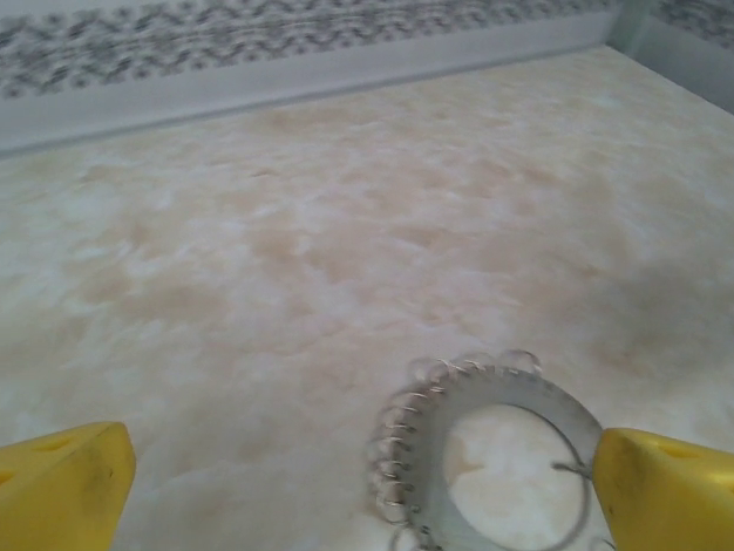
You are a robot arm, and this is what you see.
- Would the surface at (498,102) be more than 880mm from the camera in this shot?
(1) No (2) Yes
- 1
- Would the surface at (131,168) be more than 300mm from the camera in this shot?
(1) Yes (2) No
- 1
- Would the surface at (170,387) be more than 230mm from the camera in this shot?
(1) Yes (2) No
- 1
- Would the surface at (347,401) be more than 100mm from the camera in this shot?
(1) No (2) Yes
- 2
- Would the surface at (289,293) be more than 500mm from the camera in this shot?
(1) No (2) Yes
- 1
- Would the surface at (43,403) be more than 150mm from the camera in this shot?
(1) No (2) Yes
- 2
